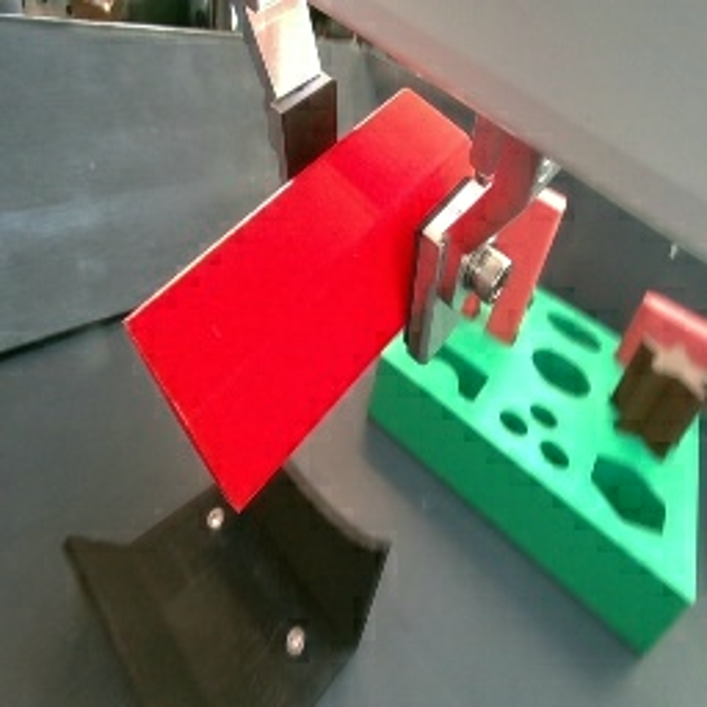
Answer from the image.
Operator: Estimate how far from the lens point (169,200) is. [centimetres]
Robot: 42.1 centimetres.
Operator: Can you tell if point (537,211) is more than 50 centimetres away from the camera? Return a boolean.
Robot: False
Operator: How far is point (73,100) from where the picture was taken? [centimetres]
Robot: 37.9 centimetres.
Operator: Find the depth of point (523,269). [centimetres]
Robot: 36.2 centimetres.
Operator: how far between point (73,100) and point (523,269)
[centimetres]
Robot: 40.9 centimetres.
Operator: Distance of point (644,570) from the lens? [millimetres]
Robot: 264 millimetres.
